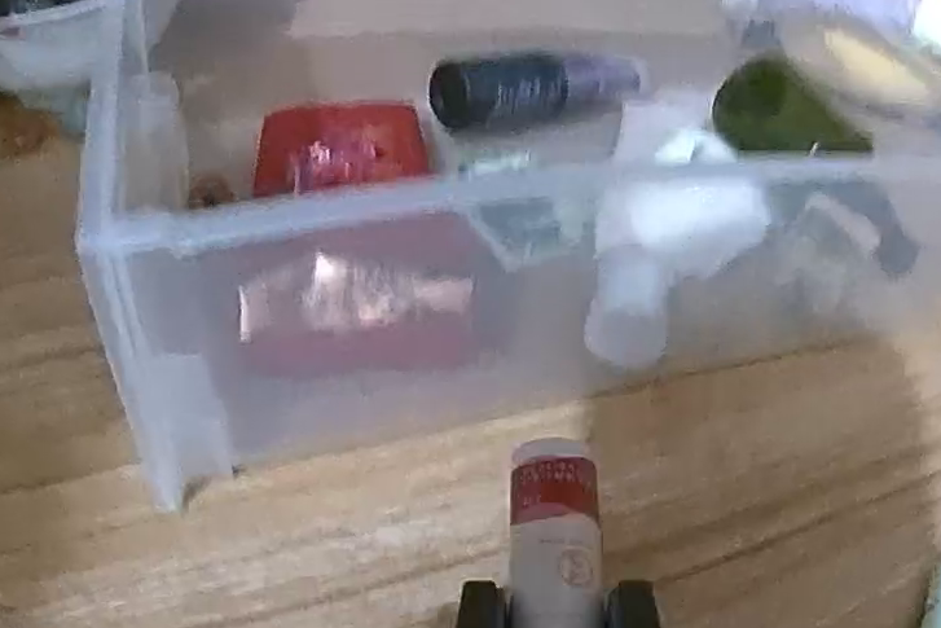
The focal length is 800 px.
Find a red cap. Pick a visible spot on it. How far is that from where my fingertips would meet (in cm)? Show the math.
Where the fingertips would meet: pixel (557, 615), depth ~ 13.1 cm
Red cap: pixel (554, 490), depth ~ 13.5 cm
Forward = object depth - fingertip depth = 13.5 - 13.1 = 0.4 cm
Right of the fingertips ~ -0.1 cm
Down from the fingertips ~ -2.1 cm
Distance = sqrt(forward**2 + right**2 + down**2) = sqrt(0.4**2 + (-0.1)**2 + (-2.1)**2) = 2.1 cm
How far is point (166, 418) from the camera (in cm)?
14.5
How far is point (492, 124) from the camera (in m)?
0.264
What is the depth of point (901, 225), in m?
0.200
